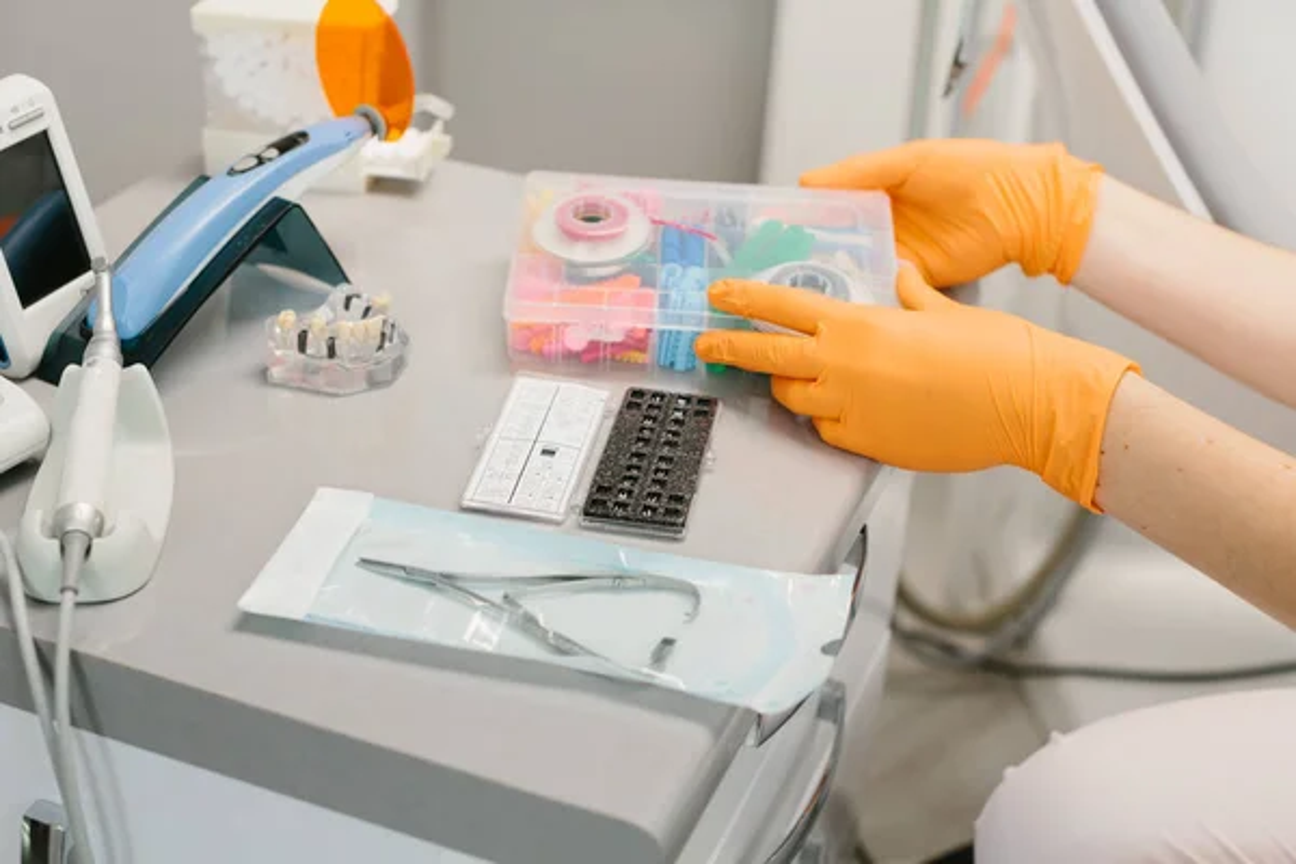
Determine the length of the metal dental instrument at (517, 614). In metres, please. Answer: 0.122 metres
How far is the blue handheld device at (223, 217) away from the orange latex glove at (929, 381)? In metres, please. Answer: 0.330 metres
How far does the sterile instrument pouch extend at its longest? In metres, please. Answer: 0.220 metres
